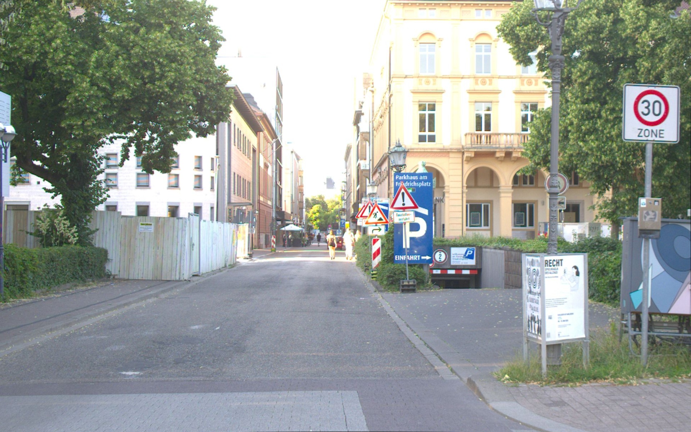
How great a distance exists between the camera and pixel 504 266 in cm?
4682

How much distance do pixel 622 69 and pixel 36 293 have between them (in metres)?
26.5

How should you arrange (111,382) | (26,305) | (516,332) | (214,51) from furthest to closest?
1. (214,51)
2. (26,305)
3. (516,332)
4. (111,382)

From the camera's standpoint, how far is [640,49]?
150 ft

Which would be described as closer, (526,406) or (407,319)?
(526,406)

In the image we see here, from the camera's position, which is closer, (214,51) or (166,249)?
(214,51)

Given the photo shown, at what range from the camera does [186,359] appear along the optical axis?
52.8ft

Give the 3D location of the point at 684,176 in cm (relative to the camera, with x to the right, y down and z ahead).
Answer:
(1269, -128, 4584)

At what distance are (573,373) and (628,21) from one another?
37.0 metres

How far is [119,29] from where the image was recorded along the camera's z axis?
34.8m

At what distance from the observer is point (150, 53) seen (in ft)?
112

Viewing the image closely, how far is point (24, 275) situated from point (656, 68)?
85.2 ft

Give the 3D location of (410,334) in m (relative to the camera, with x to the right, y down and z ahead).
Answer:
(1.12, 2.04, 20.61)

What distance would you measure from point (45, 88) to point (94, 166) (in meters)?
4.36

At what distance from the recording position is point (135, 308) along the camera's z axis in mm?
27112

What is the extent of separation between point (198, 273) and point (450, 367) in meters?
26.2

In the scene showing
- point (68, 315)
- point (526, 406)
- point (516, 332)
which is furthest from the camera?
point (68, 315)

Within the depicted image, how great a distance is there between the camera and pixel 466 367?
14.9 meters

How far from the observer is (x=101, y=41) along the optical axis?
35.3 metres

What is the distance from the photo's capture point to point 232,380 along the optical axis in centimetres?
1392

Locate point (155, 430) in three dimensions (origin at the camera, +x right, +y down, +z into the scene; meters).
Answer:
(-1.52, 1.76, 10.01)

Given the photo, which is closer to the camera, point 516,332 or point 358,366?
point 358,366

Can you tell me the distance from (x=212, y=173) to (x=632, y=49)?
125 feet
